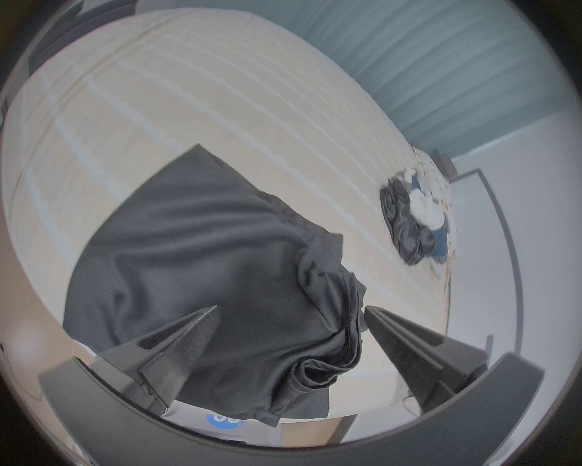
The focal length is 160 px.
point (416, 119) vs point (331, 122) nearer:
point (331, 122)
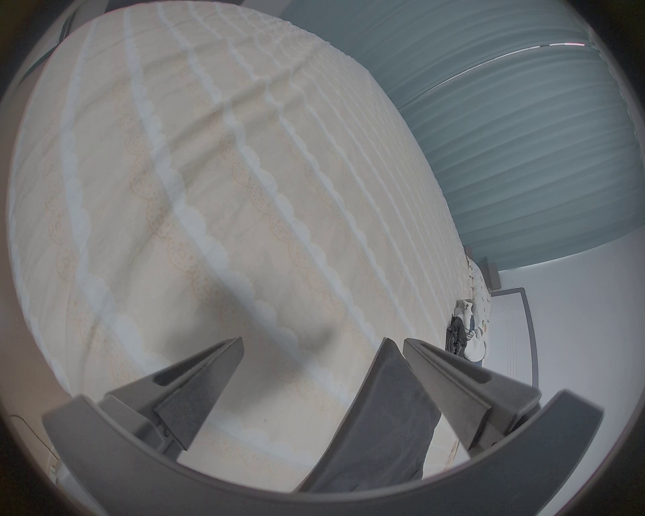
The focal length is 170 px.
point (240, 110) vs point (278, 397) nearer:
point (278, 397)
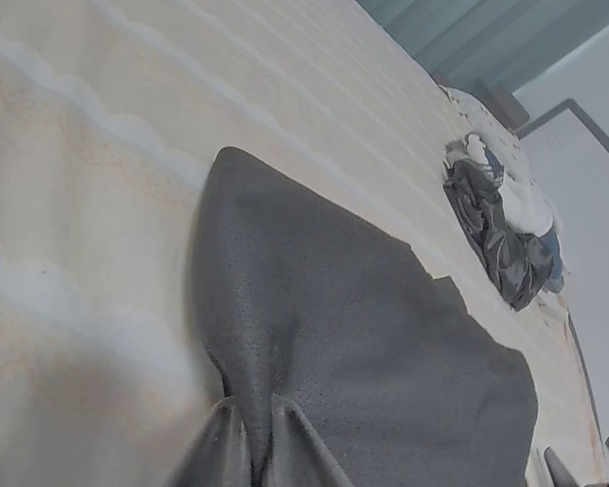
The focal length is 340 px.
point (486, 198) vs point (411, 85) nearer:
point (486, 198)
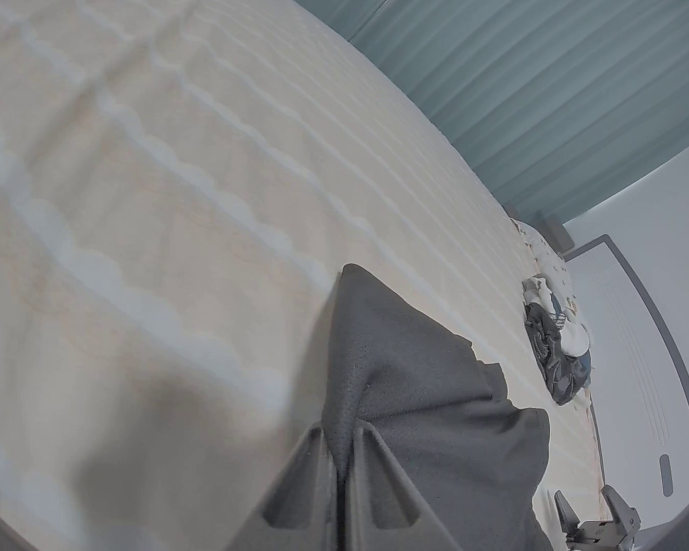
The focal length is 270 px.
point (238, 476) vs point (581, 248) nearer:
point (238, 476)
